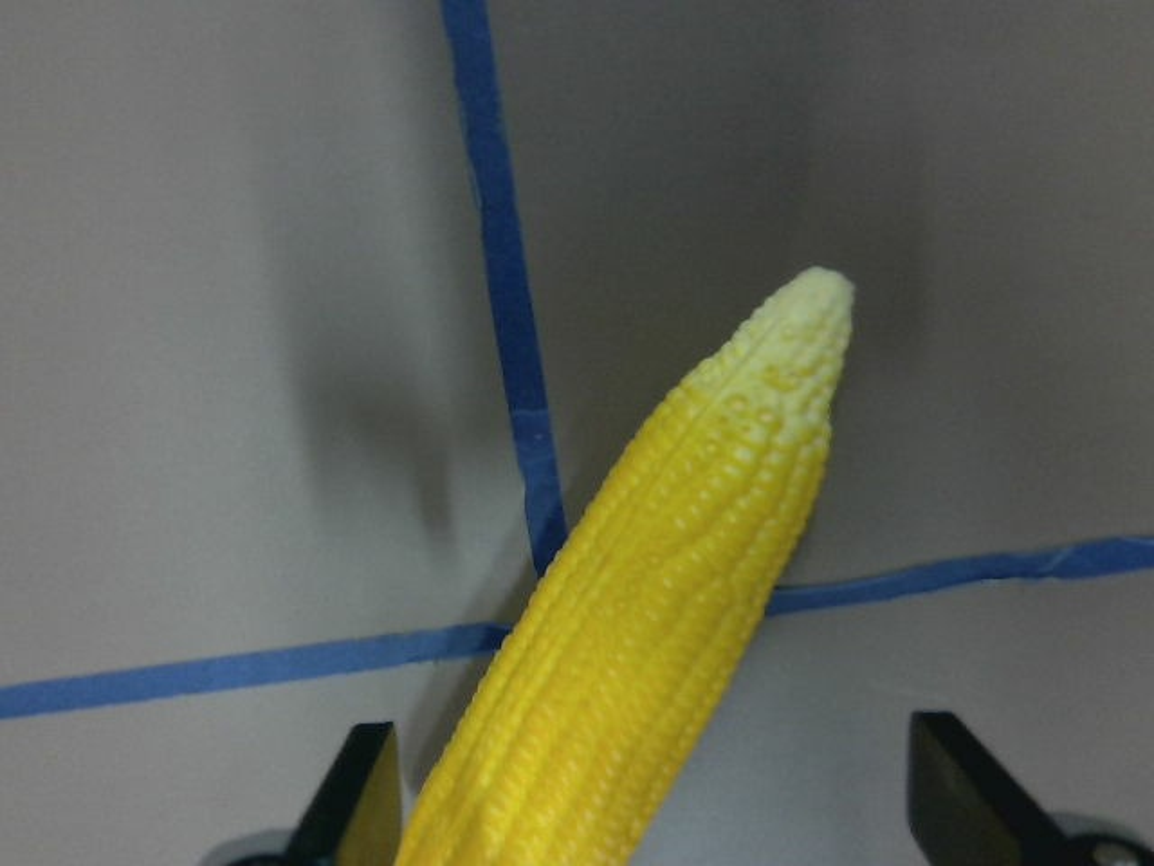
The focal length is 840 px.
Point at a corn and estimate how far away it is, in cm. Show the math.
Location: (595, 702)
Edge pixels: (568, 541), (747, 641)
Size in the image = √((747 − 568)² + (641 − 541)²) = 205 px
Actual size ≈ 4.6 cm
Depth = focal length × actual size / size in the image = 840 × 4.6 / 205 = 18.8 cm
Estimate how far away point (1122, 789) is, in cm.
24.5
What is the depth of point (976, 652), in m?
0.23
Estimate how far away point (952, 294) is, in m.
0.21
